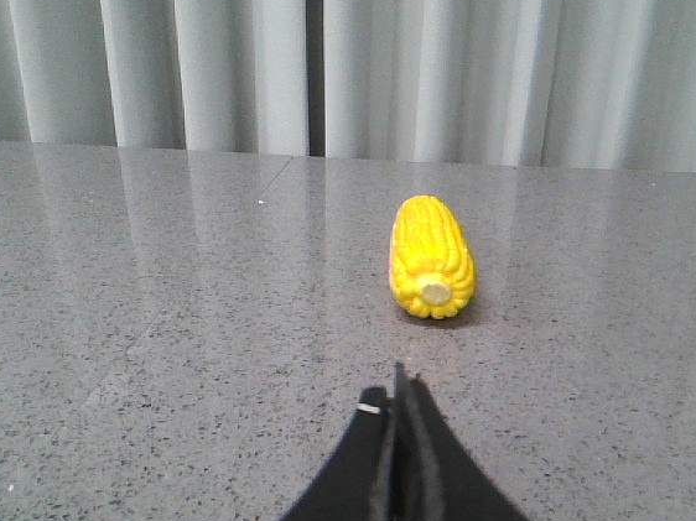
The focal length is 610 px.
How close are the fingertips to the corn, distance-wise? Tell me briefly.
0.232 metres.
